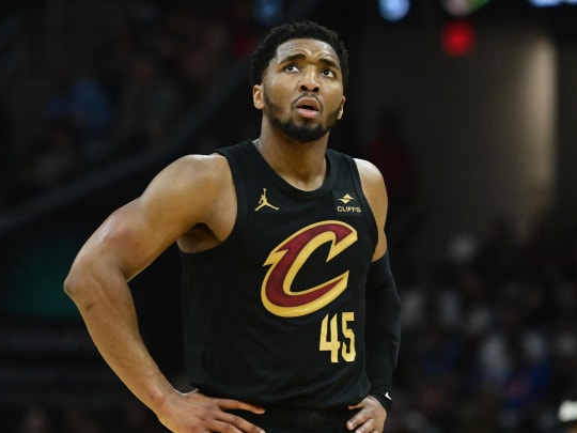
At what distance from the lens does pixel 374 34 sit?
34162 mm

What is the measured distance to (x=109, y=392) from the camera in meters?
28.2

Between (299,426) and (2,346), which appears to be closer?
(299,426)

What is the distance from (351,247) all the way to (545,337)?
15.8 m

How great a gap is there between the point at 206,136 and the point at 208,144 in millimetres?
195

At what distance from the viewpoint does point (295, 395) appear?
9.58m

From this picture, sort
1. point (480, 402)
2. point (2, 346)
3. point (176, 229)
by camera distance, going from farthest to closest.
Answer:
point (2, 346) → point (480, 402) → point (176, 229)

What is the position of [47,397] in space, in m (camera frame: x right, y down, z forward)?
(-2.32, 1.74, 28.47)

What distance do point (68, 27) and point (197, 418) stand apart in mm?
24286

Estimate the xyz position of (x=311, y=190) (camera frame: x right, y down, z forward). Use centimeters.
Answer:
(8, -9, 1001)

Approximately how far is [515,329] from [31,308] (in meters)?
5.36

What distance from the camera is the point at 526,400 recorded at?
2450 centimetres

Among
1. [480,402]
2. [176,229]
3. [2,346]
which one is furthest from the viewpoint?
[2,346]

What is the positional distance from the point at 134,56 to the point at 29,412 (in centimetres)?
434

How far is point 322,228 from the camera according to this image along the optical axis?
32.4 feet

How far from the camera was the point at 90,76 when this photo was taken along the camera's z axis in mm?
30942

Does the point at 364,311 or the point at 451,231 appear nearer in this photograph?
the point at 364,311

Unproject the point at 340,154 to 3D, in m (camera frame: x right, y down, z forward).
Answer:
(0.19, -0.22, 10.64)

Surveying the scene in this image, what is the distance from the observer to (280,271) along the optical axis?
968 centimetres

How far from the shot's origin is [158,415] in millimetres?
9514

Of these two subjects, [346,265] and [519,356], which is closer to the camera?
[346,265]

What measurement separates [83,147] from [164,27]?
7.07ft

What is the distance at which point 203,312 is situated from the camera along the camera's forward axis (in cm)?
976
